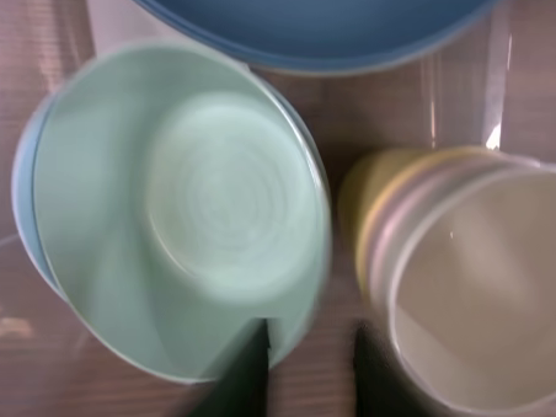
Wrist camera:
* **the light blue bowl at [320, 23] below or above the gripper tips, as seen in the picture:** above
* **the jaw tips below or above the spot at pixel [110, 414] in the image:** above
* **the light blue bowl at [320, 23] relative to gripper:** 3 mm to the right, 64 mm up and 114 mm forward
